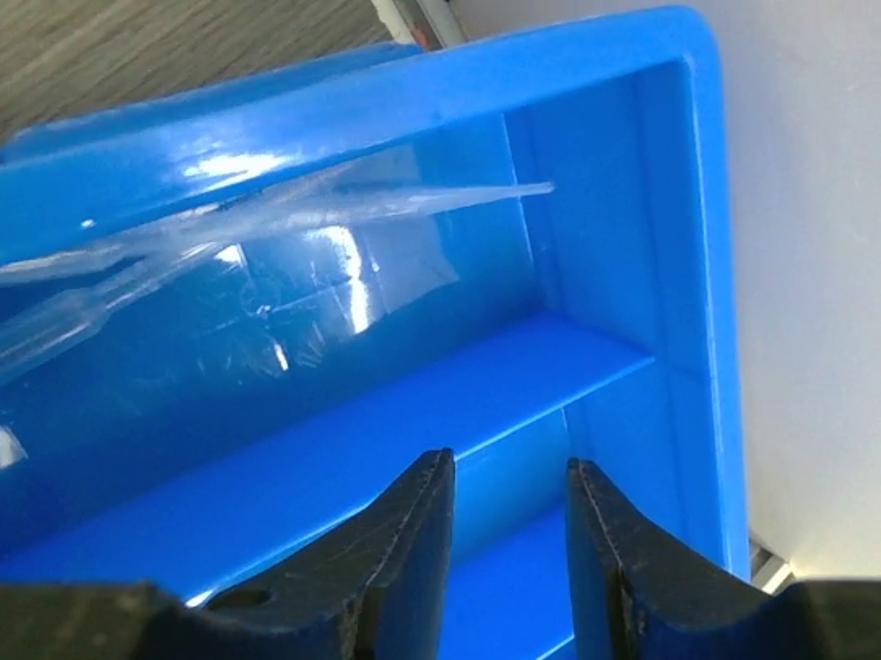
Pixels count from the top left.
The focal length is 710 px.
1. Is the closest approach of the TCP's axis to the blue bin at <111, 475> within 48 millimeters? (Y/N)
N.
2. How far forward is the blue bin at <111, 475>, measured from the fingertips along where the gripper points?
Approx. 2.2 centimeters.
